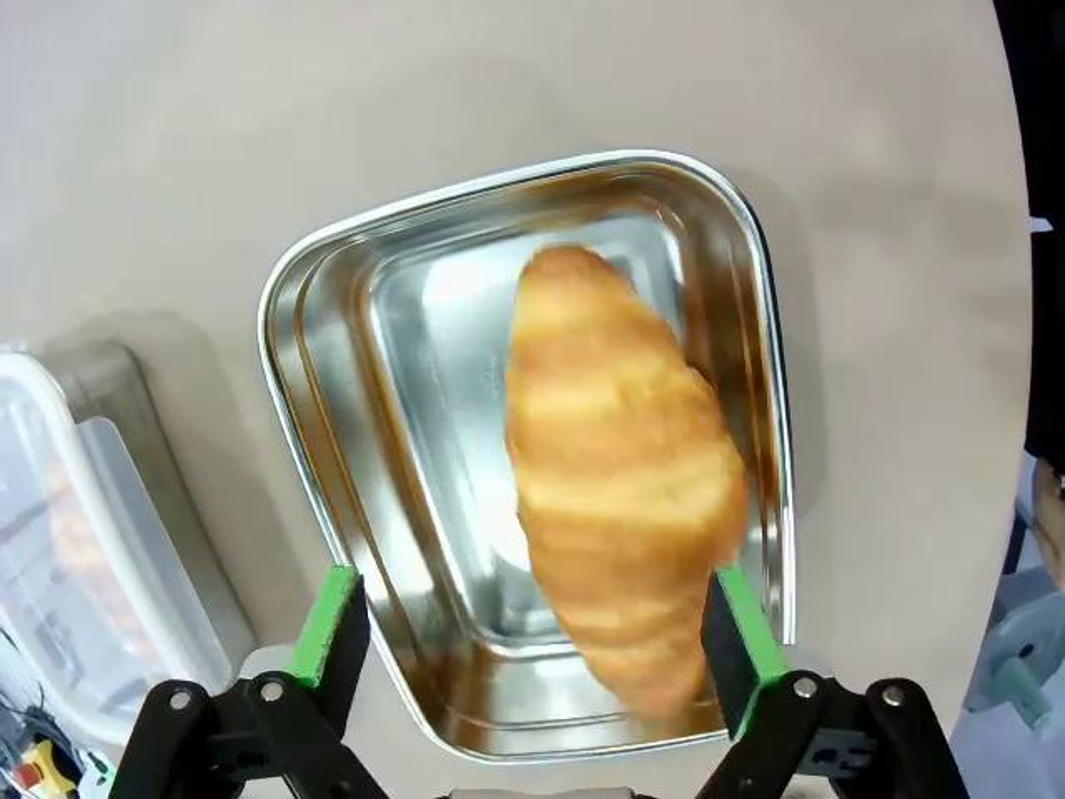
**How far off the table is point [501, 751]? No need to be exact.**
5 centimetres

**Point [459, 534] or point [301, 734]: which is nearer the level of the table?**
point [459, 534]

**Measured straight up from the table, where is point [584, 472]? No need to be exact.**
5 centimetres

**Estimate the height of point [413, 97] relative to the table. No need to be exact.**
0 centimetres

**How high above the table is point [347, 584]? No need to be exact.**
9 centimetres

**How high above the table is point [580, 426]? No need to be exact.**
5 centimetres

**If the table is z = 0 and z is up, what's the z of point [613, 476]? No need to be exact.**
5 centimetres

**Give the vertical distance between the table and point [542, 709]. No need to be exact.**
3 centimetres

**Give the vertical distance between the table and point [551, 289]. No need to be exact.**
4 centimetres

